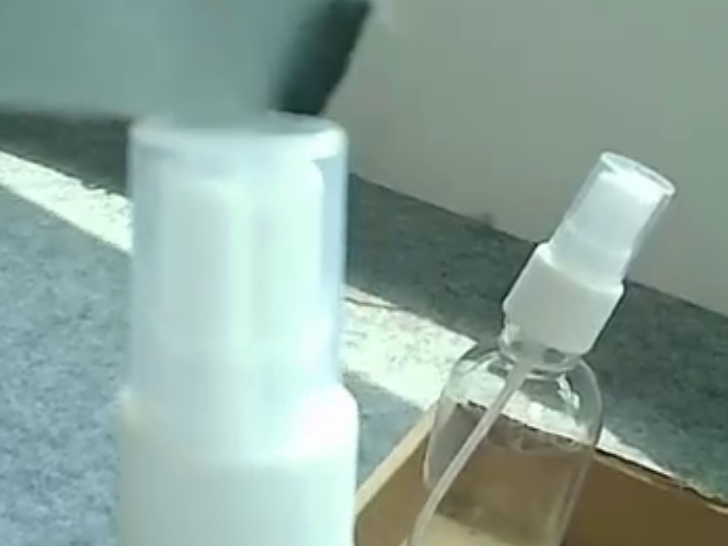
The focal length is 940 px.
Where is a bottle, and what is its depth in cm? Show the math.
Pixel: (521, 393)
Edges: (469, 353), (601, 401)
Span in the image = sqrt((601 - 469)^2 + (401 - 353)^2) = 140 px
True span: about 3.5 cm
Distance = focal length * true span / span in the image = 940 * 3.5 / 140 = 23.5 cm
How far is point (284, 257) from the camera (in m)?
0.084
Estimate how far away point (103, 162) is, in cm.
53.6
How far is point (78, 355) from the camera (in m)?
0.383
